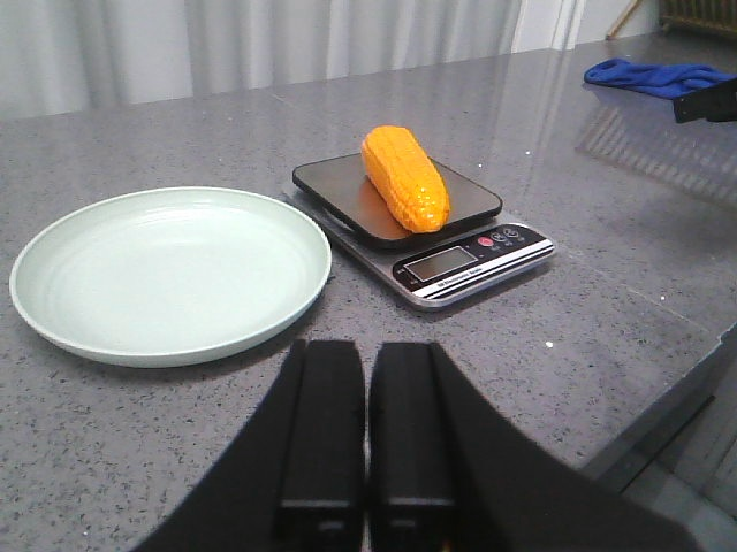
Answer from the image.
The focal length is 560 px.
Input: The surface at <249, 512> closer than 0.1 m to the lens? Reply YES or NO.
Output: YES
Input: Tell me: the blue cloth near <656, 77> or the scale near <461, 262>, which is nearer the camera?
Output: The scale
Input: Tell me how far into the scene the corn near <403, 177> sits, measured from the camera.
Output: 0.42 m
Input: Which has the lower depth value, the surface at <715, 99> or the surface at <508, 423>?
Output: The surface at <508, 423>
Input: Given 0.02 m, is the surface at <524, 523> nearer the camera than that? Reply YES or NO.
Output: NO
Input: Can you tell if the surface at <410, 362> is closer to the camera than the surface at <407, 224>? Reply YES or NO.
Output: YES
